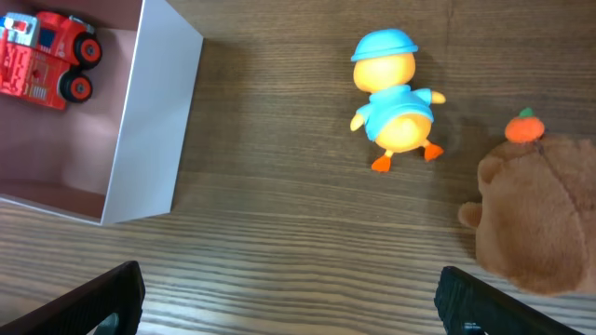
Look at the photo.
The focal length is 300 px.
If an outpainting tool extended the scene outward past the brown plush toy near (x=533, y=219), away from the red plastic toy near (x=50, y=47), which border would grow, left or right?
Right
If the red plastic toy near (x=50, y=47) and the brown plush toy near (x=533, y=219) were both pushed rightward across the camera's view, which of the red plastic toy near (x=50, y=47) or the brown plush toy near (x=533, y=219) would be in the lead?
The brown plush toy
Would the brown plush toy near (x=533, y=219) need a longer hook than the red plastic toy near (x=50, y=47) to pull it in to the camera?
No
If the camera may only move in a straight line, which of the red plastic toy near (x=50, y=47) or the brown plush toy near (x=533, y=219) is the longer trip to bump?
The red plastic toy
